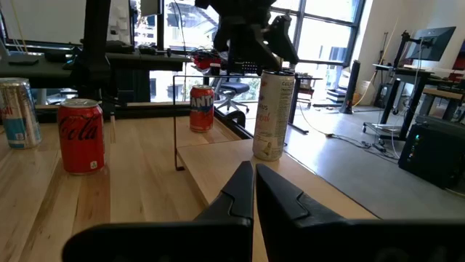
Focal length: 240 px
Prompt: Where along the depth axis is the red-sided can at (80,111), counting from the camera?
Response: About 0.372m

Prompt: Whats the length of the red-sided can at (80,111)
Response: About 0.127m

